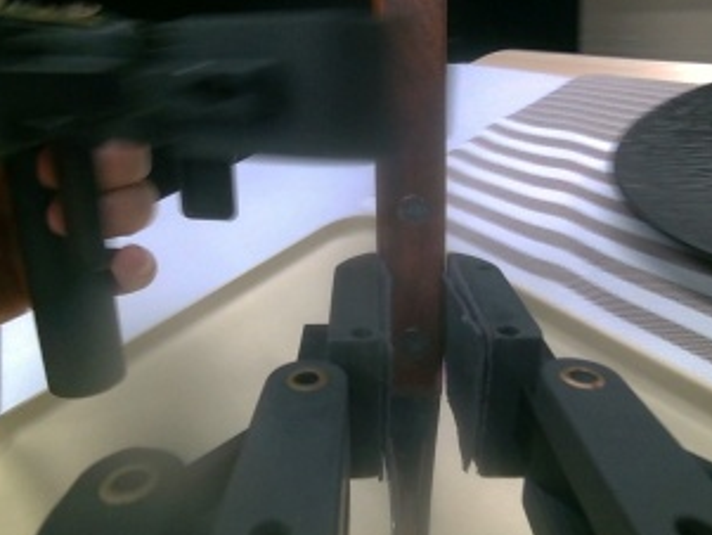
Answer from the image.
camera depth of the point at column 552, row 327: 0.22 metres.
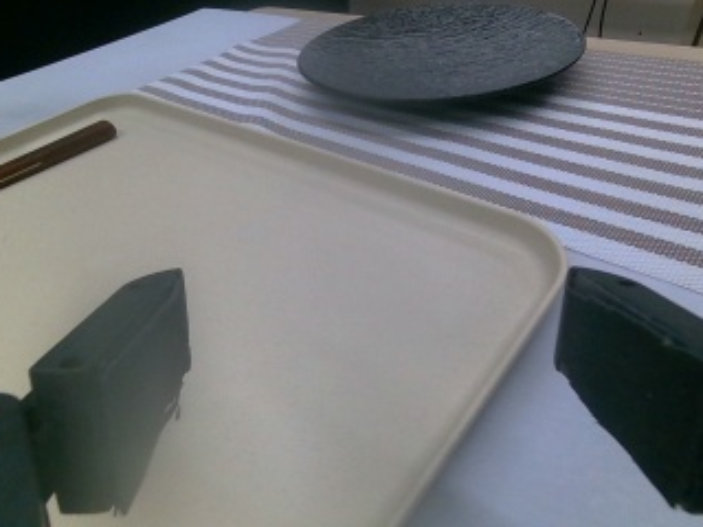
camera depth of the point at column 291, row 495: 0.14 metres.
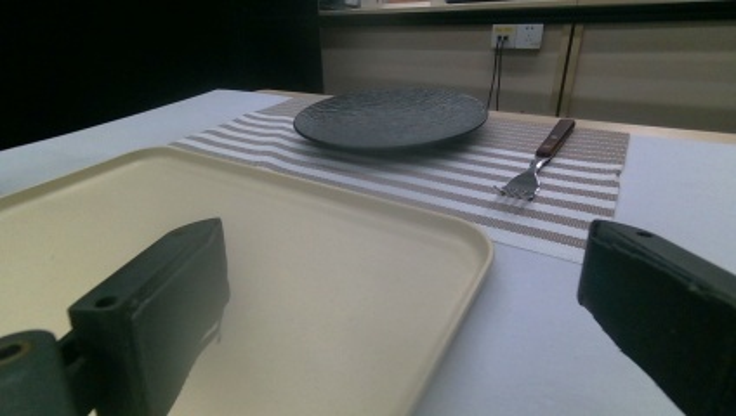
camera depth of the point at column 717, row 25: 1.10 metres.
